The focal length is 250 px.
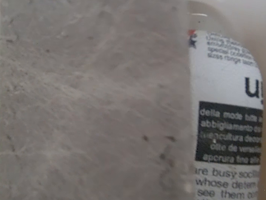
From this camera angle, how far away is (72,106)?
0.08 meters

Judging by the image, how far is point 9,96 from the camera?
8.3cm

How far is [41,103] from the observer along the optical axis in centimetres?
8.2

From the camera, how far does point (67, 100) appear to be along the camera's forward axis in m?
0.08

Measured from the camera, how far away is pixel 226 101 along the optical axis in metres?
0.12

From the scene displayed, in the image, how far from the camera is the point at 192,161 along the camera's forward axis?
0.267 feet

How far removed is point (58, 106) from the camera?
3.20 inches

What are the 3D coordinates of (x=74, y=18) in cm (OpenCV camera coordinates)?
(-2.0, -2.5, 8.2)

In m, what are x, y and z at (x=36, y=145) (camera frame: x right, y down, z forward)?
(-0.033, 0.014, 0.082)

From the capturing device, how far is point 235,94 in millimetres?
119
